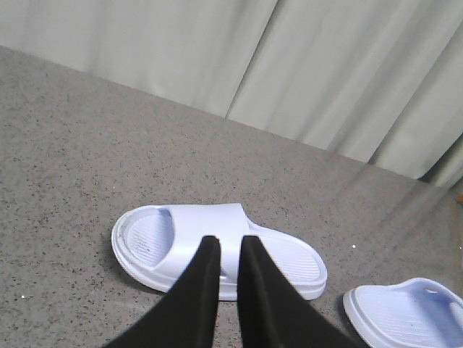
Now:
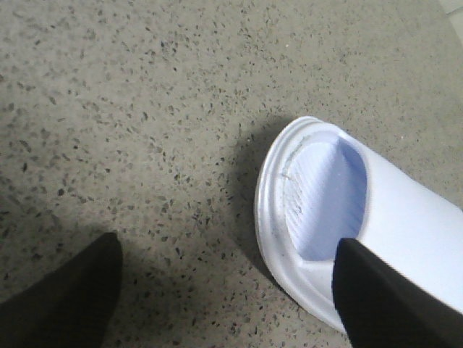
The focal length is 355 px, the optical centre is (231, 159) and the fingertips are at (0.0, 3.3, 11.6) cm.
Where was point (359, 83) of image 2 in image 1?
[173, 181]
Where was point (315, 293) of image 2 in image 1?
[167, 278]
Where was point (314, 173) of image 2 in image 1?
[151, 231]
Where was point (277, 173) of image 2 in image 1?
[117, 237]
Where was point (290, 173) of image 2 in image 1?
[129, 235]
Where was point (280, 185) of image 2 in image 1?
[121, 241]
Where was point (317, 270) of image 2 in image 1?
[161, 266]
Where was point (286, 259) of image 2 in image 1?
[143, 271]
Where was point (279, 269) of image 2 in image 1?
[143, 277]
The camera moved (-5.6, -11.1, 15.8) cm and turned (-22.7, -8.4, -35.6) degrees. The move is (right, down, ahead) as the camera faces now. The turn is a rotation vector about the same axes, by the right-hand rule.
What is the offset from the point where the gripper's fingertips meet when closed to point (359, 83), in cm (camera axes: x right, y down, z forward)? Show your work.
In image 1: (173, 181)
Lens distortion: small
Corrected for the turn = (173, 181) rotated by (22.7, 8.4, 35.6) degrees = (263, 21)
Parallax in x = 263 − 359 = -96 px
Pixels from centre = 263 − 231 = 32 px
Depth = (focal length × move right − pixels from centre × move ahead) ÷ parallax = (355 × (-5.6) − 32 × 15.8) ÷ (-96) = (-1988 − 505.6) ÷ (-96) = -2493.6 ÷ (-96) = 26.0 cm
Right of the camera ≈ 9.2 cm
Down from the camera ≈ -5.5 cm
From the fingertips = (right, down, depth) − fingertips = (9.2, -5.5, 26.0) − (0.0, 3.3, 11.6) = (9.2, -8.8, 14.4) cm
Is that point where the fingertips would close? no
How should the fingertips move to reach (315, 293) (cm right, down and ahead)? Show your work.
In image 1: (167, 278)
Lens distortion: small
Corrected for the turn = (167, 278) rotated by (22.7, 8.4, 35.6) degrees = (206, 100)
Parallax in y = 100 − 293 = -193 px
Pixels from centre = 100 − 159 = -59 px
Depth = (focal length × move down − pixels from centre × move ahead) ÷ parallax = (355 × (-11.1) − (-59) × 15.8) ÷ (-193) = (-3940.5 − (-932.2)) ÷ (-193) = -3008.3 ÷ (-193) = 15.6 cm
Right of the camera = (x − centre x) × depth ÷ focal length = (315 − 231) × 15.6 ÷ 355 = 3.7 cm
Down from the camera = (y − centre y) × depth ÷ focal length = (293 − 159) × 15.6 ÷ 355 = 5.9 cm
From the fingertips = (right, down, depth) − fingertips = (3.7, 5.9, 15.6) − (0.0, 3.3, 11.6) = (3.7, 2.6, 4.0) cm
Is that point where the fingertips would close? no
